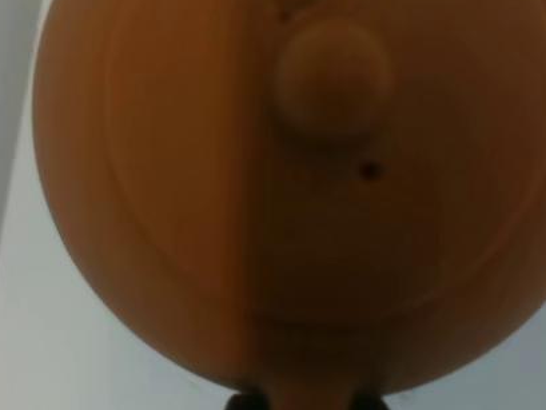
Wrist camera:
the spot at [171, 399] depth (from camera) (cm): 31.1
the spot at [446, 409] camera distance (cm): 23.8
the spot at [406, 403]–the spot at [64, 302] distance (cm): 17.1
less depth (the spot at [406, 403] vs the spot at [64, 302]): spot at [406, 403]
